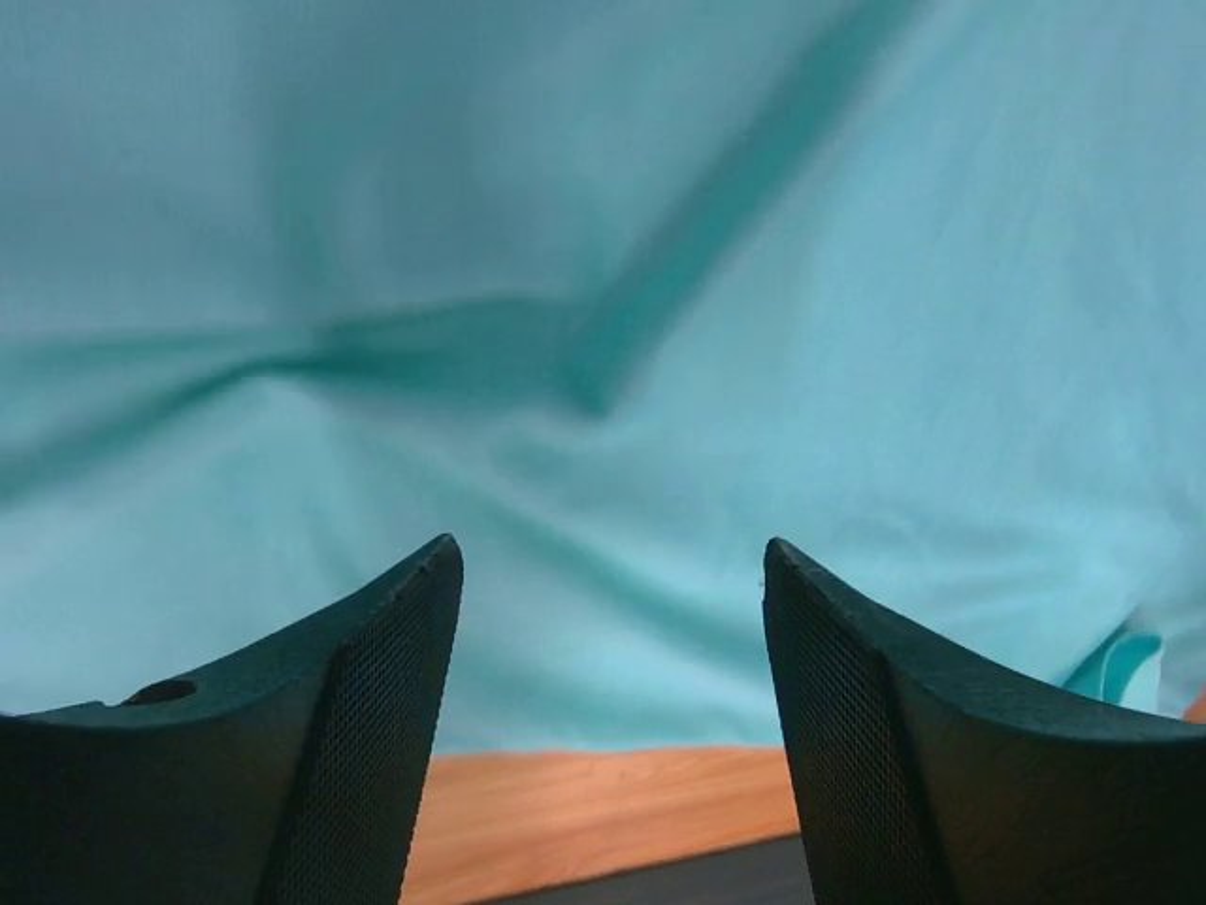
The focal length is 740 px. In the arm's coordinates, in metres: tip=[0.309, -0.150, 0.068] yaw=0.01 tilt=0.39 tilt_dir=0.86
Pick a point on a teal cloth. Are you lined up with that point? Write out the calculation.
Teal cloth: pixel (622, 293)
Spot straight below the gripper: (553, 418)
Gap right in the picture ≈ 0.018 m
Gap up in the picture ≈ 0.034 m
Picture right, in the arm's axes = (cos(yaw), sin(yaw)) = (cos(0.01), sin(0.01)) = (1.000, 0.010)
Picture up, in the arm's axes = (-sin(yaw), cos(yaw)) = (-0.010, 1.000)
Move = gap right * picture right + gap up * picture up = 0.018 * (1.000, 0.010) + 0.034 * (-0.010, 1.000) = (0.018, 0.034) m
New position = tip + move = (0.309, -0.150) + (0.018, 0.034) = (0.327, -0.116) m
Length of the move = sqrt(0.018^2 + 0.034^2) = 0.038 m
Lined up (within 0.02 m)? 0.038 >= 0.02, so no
